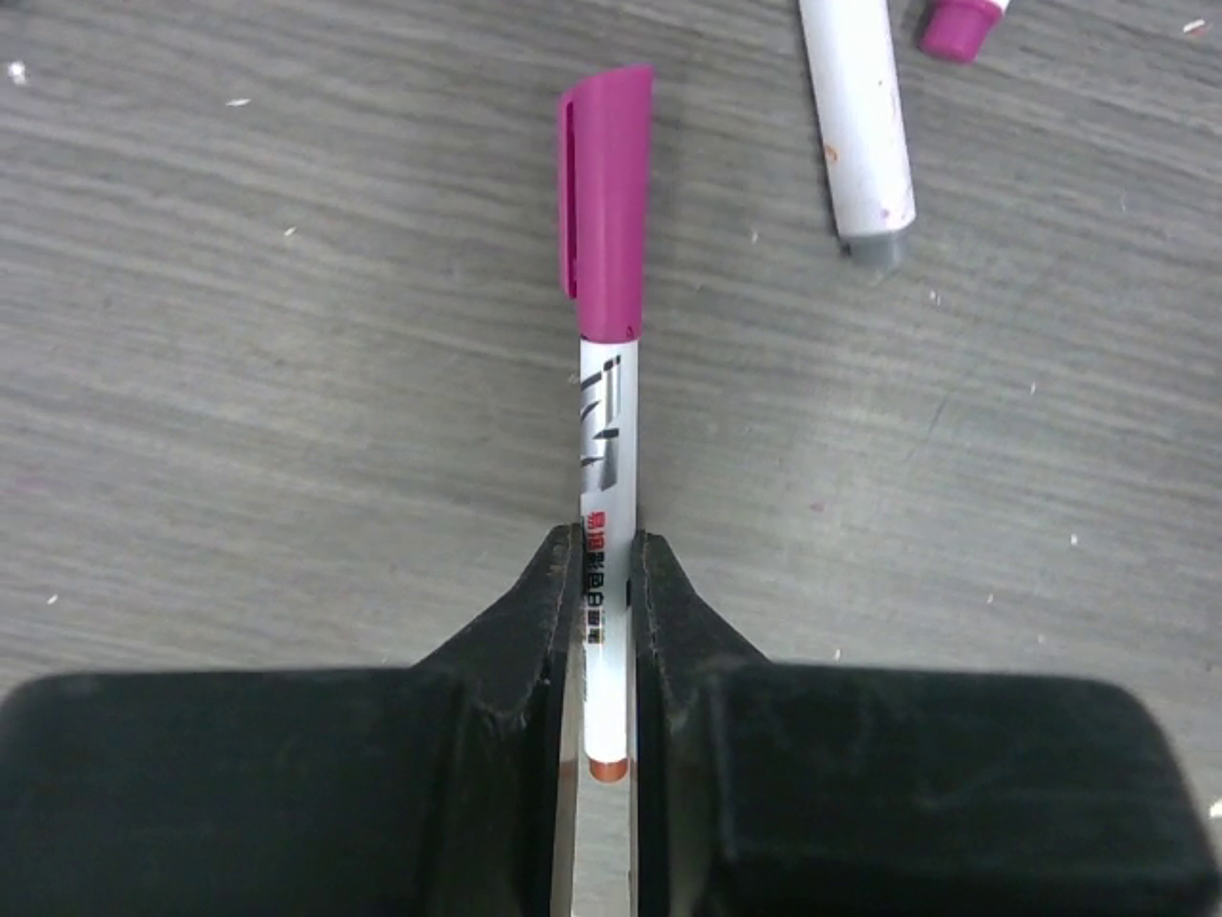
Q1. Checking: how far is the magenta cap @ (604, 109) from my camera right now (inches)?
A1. Roughly 4.3 in.

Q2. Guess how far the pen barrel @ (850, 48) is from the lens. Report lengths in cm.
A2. Roughly 11.7 cm.

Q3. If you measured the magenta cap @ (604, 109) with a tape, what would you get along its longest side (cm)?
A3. Roughly 4.0 cm.

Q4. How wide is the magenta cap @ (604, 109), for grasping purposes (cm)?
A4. Roughly 1.4 cm.

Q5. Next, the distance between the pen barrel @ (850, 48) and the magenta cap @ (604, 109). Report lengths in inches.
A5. Roughly 1.6 in.

